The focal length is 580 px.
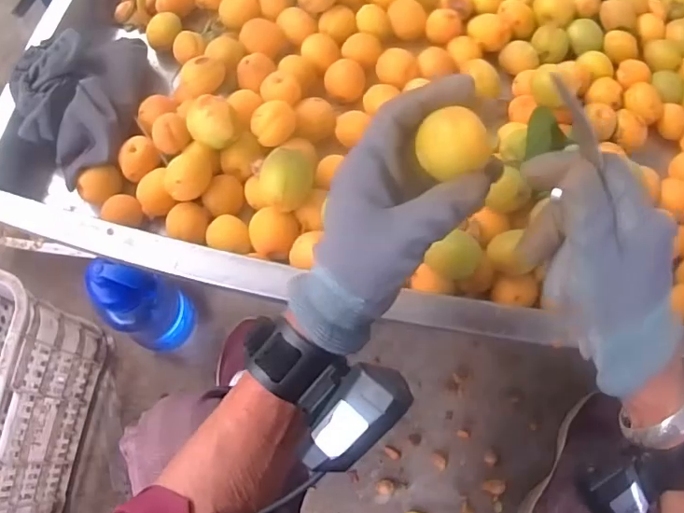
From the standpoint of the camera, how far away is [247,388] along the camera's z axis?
0.31m

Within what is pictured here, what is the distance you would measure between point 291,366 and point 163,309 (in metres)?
0.46

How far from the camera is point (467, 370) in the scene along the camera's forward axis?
833 millimetres

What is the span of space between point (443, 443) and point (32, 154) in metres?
0.66

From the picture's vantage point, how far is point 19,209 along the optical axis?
17.06 inches

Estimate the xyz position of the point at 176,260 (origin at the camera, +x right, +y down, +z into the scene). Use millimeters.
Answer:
(-123, 6, 416)

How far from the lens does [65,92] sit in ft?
1.49

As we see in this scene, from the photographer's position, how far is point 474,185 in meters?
0.29

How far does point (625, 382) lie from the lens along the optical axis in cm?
28.4

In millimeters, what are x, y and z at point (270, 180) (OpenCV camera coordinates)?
(-55, -57, 432)

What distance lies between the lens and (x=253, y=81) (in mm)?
491

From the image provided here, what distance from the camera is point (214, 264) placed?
41.8 centimetres

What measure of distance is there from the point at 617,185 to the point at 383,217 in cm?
12.1

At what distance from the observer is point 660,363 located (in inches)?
10.93

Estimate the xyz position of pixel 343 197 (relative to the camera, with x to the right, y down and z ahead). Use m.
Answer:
(0.001, -0.031, 0.303)
